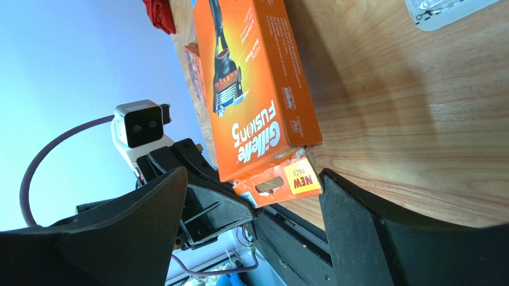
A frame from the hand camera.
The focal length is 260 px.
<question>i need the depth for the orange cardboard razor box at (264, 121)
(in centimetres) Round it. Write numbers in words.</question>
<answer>Fifteen centimetres</answer>
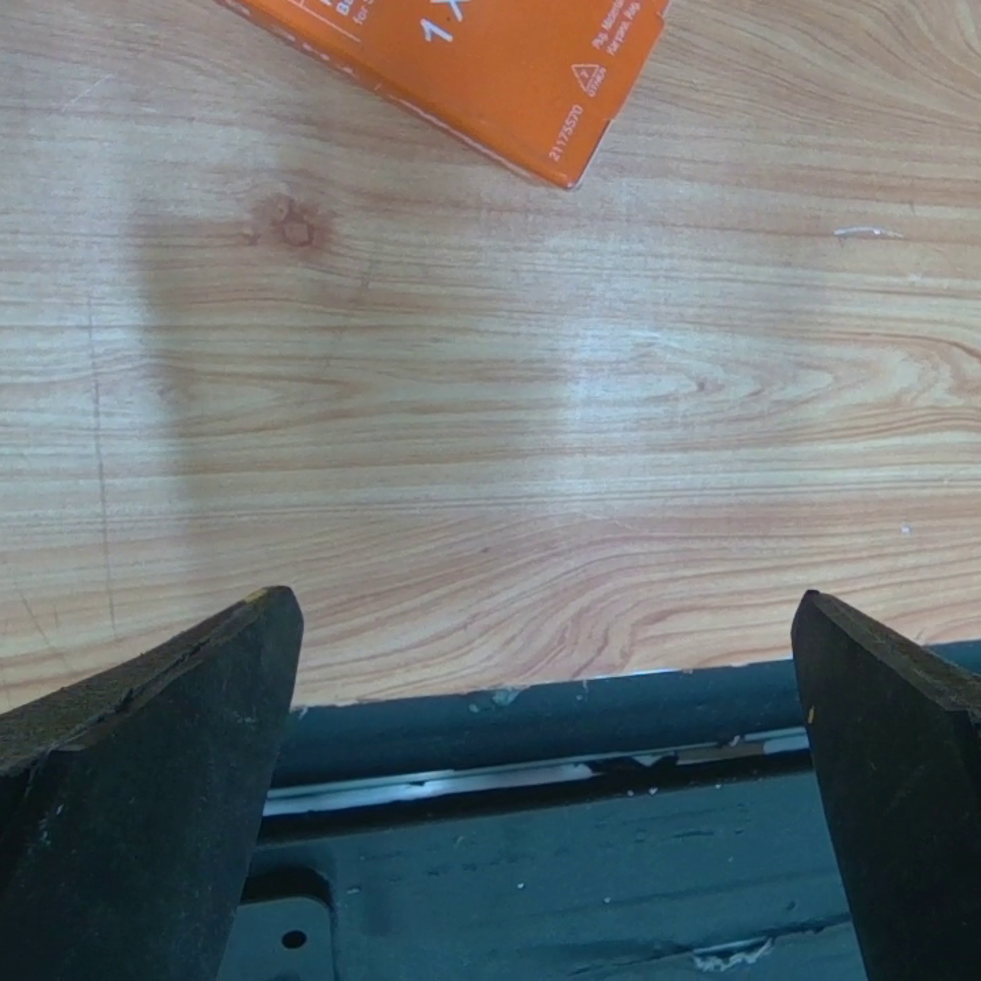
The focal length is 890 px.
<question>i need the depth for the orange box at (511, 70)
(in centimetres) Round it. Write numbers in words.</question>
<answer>Sixteen centimetres</answer>
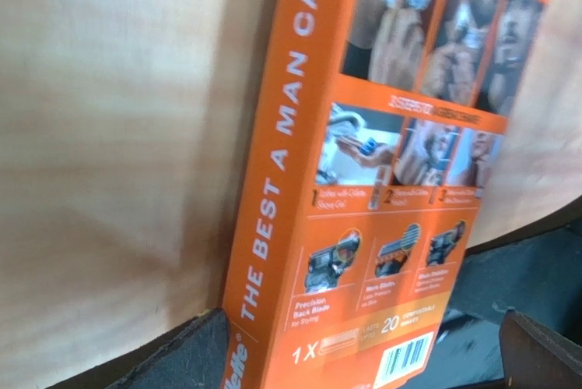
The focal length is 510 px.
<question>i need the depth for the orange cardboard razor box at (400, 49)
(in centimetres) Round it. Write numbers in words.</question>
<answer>Thirteen centimetres</answer>
